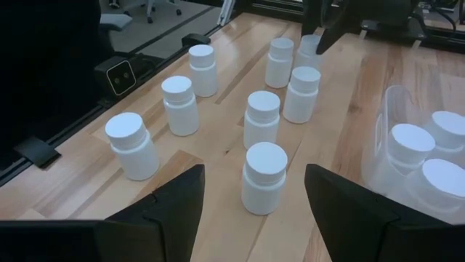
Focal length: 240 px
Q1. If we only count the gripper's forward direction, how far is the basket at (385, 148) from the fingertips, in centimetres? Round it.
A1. 10 cm.

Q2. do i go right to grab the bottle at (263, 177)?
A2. Yep.

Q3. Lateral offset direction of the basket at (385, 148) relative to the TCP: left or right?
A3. Right.

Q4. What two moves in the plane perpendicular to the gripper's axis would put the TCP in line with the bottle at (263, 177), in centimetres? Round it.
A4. Right by 1 cm / down by 5 cm.

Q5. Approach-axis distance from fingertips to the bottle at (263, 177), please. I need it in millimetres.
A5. 75 mm.

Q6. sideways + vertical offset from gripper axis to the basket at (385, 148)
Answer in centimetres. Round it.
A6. Right by 13 cm / down by 3 cm.

